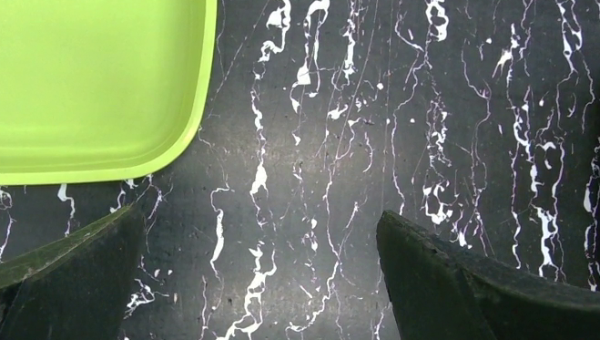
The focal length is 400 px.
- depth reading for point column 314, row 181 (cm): 39
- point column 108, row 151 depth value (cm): 34
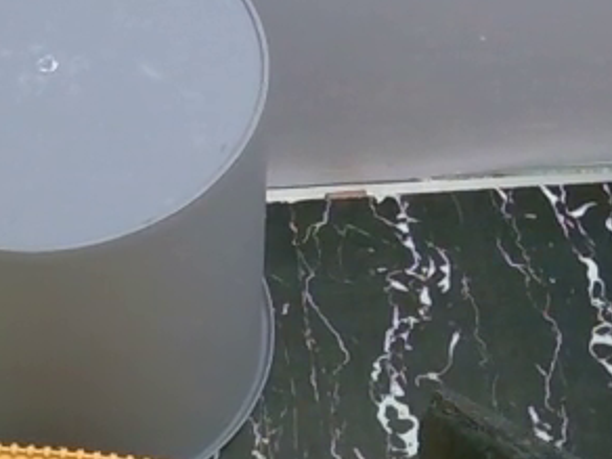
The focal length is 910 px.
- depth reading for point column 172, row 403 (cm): 49
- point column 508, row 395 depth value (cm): 63
